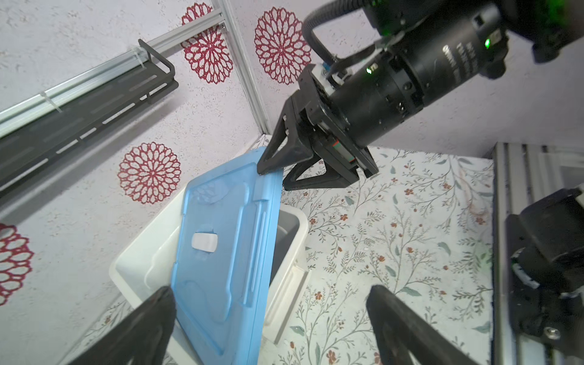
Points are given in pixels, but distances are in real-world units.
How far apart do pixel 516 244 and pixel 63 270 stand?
0.930m

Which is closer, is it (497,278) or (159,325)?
(159,325)

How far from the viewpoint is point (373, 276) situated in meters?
0.392

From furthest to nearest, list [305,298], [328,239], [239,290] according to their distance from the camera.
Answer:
[328,239] > [305,298] > [239,290]

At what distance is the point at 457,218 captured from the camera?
0.415 m

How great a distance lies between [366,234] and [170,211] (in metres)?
0.438

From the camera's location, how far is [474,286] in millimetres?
337

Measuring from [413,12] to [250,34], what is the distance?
0.676 meters

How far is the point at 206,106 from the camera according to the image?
2.288 ft

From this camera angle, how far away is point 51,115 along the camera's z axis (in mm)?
397

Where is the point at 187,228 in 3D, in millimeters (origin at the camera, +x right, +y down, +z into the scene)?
(-174, 89, 408)

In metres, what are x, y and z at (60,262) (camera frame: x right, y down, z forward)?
(-0.495, 0.177, 0.472)

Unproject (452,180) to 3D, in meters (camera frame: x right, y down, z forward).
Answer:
(0.415, 0.000, 0.473)

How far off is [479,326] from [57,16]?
0.896 metres

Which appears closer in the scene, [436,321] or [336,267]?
[436,321]

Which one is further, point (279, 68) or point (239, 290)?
point (279, 68)

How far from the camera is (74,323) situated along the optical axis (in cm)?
51.2

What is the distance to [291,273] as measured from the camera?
31.9cm

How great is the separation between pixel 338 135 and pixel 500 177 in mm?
517

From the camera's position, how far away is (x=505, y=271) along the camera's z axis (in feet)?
1.110

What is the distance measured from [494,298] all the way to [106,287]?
843mm

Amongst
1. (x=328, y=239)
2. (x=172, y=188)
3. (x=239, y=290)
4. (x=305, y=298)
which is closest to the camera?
(x=239, y=290)

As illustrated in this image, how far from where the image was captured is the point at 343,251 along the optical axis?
0.441 m
